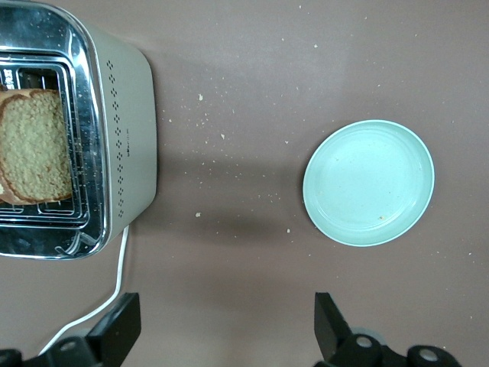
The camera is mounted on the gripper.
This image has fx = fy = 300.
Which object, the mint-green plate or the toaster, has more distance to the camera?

mint-green plate

